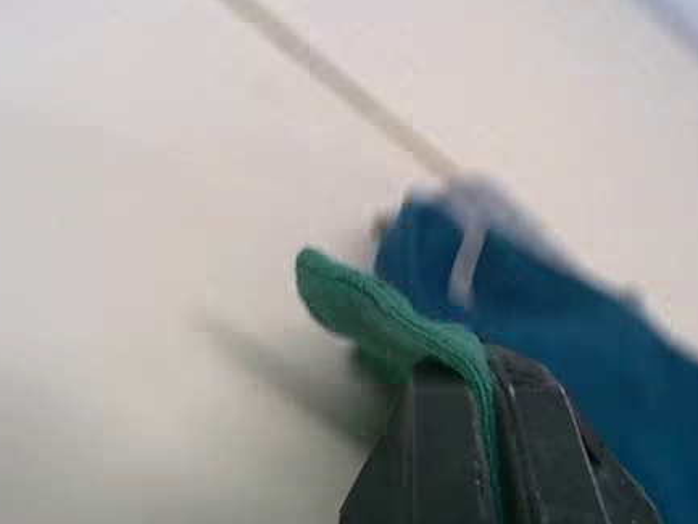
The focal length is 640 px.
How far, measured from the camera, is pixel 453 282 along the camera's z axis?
0.161m

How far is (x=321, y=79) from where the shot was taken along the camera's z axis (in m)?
0.252

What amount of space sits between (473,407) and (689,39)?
1.918 ft

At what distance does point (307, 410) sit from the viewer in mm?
149

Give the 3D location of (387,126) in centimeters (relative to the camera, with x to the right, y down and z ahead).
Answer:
(1.5, -5.2, 25.1)

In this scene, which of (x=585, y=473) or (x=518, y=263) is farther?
(x=518, y=263)

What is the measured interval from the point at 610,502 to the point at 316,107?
200 millimetres

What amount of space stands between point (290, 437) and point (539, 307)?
76 mm

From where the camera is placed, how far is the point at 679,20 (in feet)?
1.744

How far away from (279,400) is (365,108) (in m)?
0.141

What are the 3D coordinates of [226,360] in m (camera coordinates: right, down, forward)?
(-0.028, 0.023, 0.149)

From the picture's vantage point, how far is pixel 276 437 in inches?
5.56

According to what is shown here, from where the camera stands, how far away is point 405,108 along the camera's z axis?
266 mm

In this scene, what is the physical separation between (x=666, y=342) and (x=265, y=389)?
0.458 feet

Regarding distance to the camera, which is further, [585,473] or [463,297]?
[463,297]

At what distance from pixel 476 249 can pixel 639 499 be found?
111 mm

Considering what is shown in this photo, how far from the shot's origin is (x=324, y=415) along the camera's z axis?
15.0cm

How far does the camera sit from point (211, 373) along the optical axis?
0.145m

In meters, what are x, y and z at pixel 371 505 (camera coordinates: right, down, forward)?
(0.002, 0.024, 0.062)

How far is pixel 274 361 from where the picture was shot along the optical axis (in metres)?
0.154
